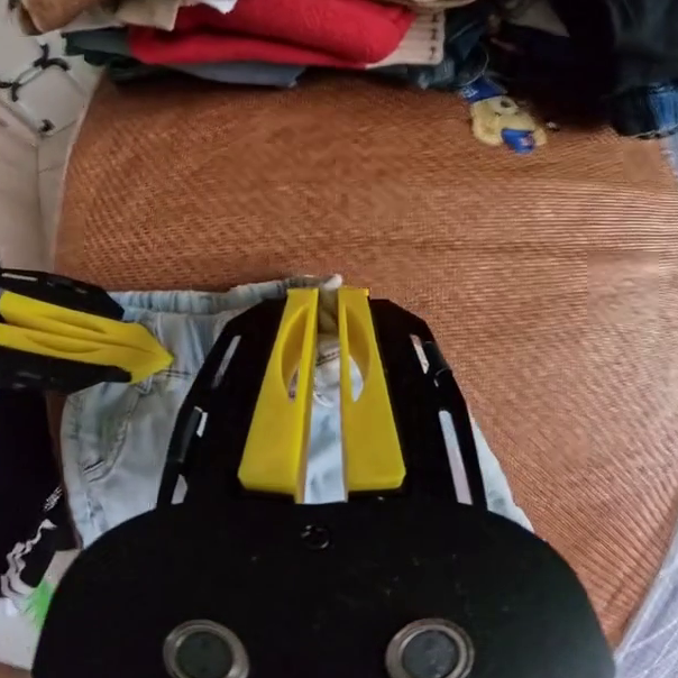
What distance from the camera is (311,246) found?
266 mm

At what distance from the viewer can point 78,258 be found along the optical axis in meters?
0.291

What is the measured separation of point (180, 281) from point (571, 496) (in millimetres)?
451

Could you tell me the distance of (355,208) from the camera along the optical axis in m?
0.261

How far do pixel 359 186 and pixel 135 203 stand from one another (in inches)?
9.51

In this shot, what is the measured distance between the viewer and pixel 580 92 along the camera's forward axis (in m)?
0.200

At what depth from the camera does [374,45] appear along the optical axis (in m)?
0.176

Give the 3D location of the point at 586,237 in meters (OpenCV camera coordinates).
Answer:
(0.244, -0.092, 0.242)

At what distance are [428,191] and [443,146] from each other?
5.2cm

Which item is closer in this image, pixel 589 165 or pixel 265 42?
pixel 265 42

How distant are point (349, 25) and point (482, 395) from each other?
1.050 feet

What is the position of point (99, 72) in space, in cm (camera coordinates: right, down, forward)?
(-36.9, -38.3, 27.6)

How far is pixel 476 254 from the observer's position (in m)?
0.255

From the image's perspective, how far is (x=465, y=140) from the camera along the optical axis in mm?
248

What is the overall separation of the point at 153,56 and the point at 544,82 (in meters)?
0.385

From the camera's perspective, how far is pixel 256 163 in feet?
0.868

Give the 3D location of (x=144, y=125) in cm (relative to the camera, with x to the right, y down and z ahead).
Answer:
(-23.3, -24.3, 27.2)

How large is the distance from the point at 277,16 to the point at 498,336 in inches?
12.20

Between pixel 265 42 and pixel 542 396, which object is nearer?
pixel 265 42

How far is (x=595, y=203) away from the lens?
238 mm
